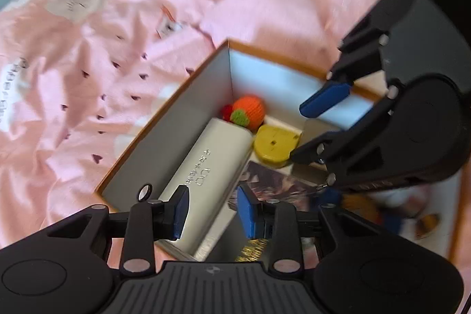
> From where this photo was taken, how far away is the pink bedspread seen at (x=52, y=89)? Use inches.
14.2 inches
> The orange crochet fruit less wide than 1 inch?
no
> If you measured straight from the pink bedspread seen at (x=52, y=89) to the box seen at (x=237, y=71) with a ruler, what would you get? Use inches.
11.8 inches
